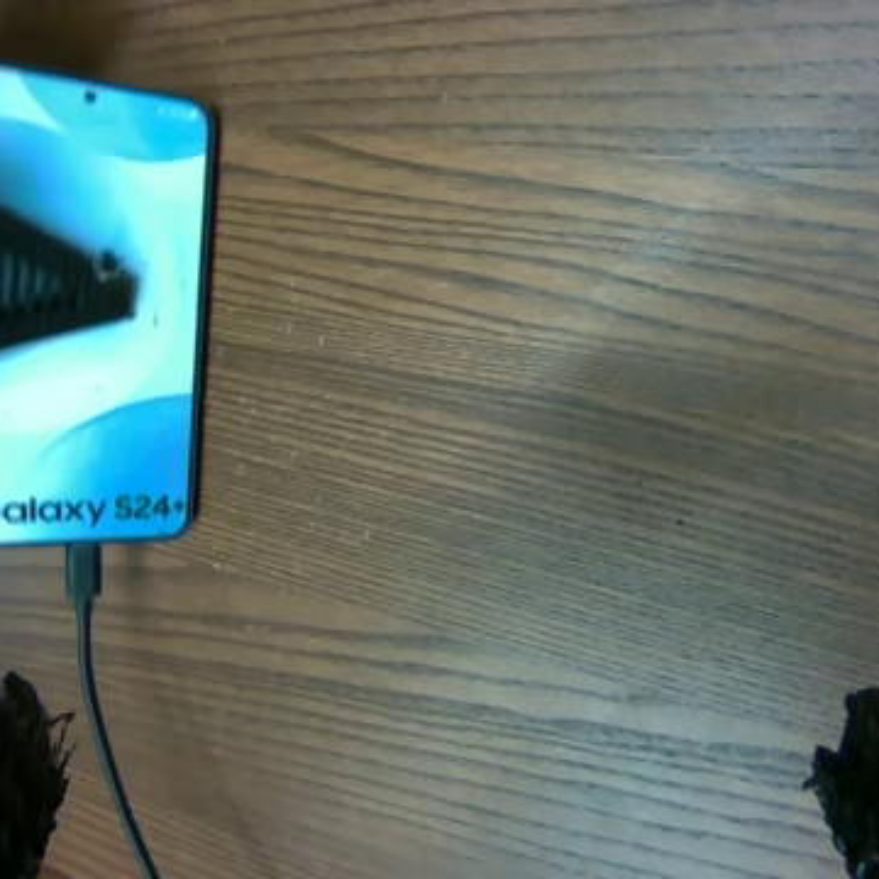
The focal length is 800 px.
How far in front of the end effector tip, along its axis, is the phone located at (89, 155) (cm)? 20.1 cm
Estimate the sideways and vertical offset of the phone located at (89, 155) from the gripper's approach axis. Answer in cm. Left by 12.3 cm, up by 4.8 cm
